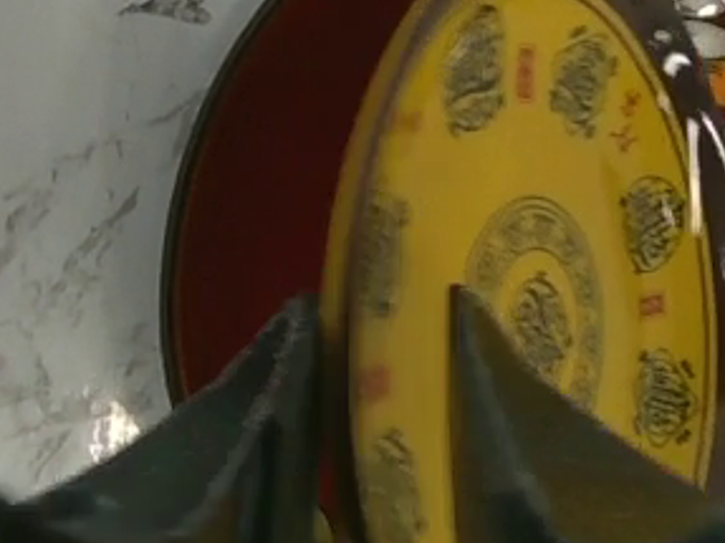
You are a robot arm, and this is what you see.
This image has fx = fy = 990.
Comparing the point at [109, 173] and the point at [589, 539], the smaller distance from the camera belongs to the point at [589, 539].
The camera is separated from the red plate at pixel [233, 193] by 16.5 cm.
The camera sees the point at [680, 306] at a depth of 22.0 cm.
Measured from the camera, the point at [440, 36] is 16.4 cm away.
The z-distance from the camera to the point at [435, 289] is 17.3 cm.
Relative to the camera, the point at [23, 21] sits at a depth of 16.5 cm.
The range from the camera to the point at [89, 145] is 17.4 cm.
